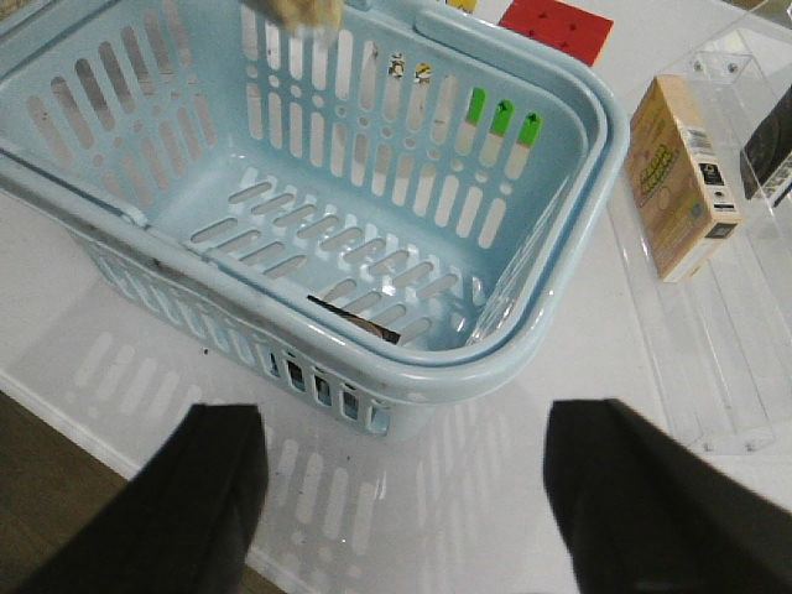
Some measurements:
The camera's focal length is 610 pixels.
| the tan box real-world length | 15.7 cm |
